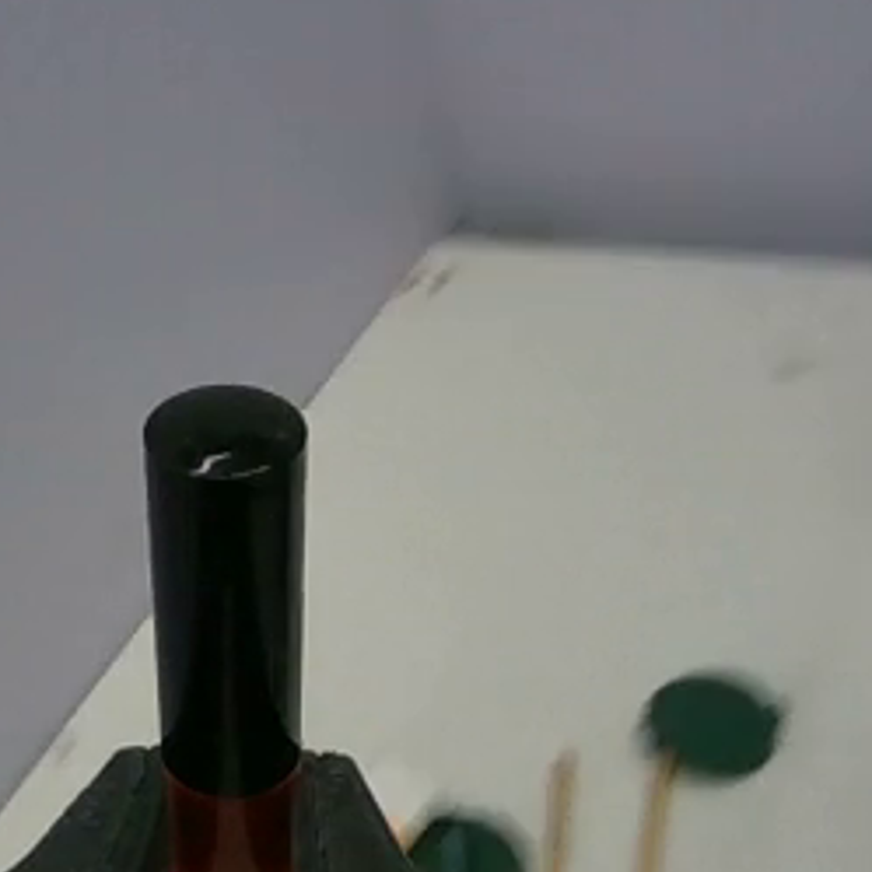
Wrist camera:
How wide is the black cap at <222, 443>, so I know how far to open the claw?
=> 1.2 cm.
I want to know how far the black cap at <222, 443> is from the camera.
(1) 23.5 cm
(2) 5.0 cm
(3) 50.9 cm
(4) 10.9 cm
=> 4
